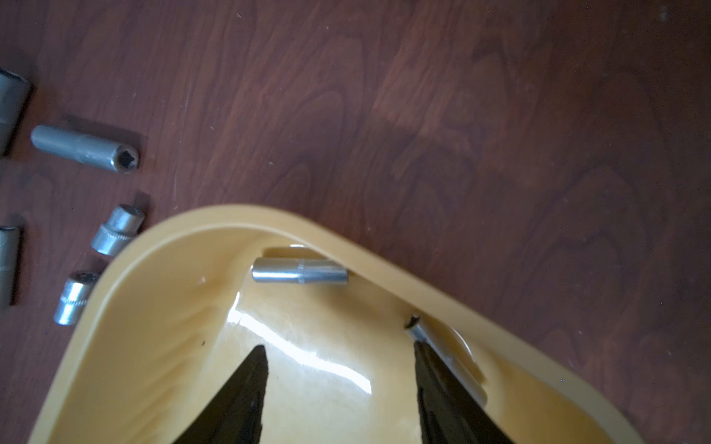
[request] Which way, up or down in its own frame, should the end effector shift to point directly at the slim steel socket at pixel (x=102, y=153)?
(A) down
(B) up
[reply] B
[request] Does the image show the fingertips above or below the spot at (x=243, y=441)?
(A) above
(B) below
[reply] A
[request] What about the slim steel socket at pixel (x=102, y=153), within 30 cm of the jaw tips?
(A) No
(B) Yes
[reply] B
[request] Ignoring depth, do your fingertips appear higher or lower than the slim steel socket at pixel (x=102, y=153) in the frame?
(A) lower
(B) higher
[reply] A
